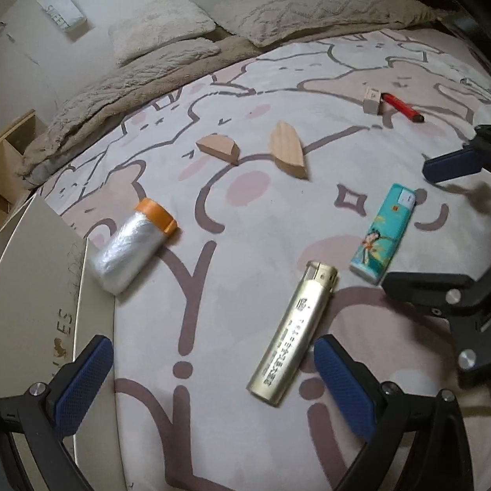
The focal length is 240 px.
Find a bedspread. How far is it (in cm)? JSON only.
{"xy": [237, 450], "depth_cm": 10.2}
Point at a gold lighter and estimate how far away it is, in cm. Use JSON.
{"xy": [293, 333], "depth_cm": 11.5}
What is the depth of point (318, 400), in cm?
9.9
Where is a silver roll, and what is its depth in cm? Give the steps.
Position in the image: (130, 251)
Endpoints: (99, 284), (164, 208)
Apparent size = √((164 − 99)² + (284 − 208)²) = 100 px
True size ≈ 8.5 cm
Depth = focal length × true size ÷ apparent size = 240 × 8.5 ÷ 100 = 20.4 cm
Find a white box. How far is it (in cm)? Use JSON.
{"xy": [30, 297], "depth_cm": 12.6}
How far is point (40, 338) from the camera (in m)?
0.12
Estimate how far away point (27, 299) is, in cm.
12.3
